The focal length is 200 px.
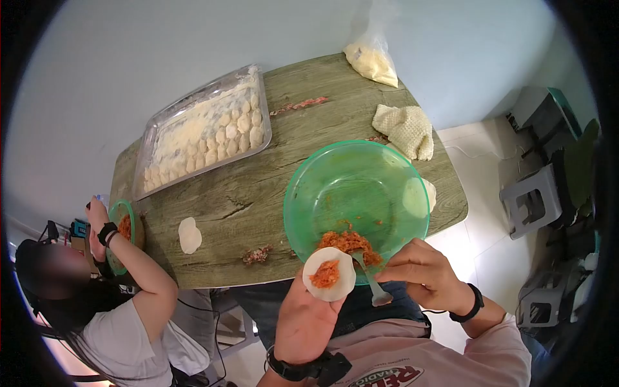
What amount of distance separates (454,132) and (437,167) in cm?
118.4

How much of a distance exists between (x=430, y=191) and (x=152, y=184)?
28.09 inches

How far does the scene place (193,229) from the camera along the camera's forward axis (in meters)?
0.414

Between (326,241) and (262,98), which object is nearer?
(326,241)

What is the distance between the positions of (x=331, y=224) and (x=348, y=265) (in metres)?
0.140

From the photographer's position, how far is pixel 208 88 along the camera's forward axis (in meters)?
0.539

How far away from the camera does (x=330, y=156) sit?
1.296ft

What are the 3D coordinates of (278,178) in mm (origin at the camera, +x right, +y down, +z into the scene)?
(-56, -15, 421)

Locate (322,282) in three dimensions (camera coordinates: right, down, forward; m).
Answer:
(0.021, 0.121, 0.225)

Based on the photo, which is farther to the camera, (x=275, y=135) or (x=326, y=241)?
(x=275, y=135)

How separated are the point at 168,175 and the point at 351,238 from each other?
0.501 meters

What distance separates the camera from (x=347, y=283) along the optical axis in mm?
221

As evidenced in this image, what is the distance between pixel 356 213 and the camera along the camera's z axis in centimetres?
36.5

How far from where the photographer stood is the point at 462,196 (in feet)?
1.097

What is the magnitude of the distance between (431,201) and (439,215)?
0.109 ft

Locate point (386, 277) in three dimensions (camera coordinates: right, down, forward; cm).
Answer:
(9.5, 10.7, 20.1)

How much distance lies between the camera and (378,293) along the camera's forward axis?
21.9 cm

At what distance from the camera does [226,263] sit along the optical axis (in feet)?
1.230

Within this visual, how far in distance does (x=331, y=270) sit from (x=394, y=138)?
0.956 ft

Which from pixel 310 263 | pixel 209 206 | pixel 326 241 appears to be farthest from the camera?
pixel 209 206

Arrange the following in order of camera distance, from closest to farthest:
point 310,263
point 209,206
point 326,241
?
point 310,263
point 326,241
point 209,206

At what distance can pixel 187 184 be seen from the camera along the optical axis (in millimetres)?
462
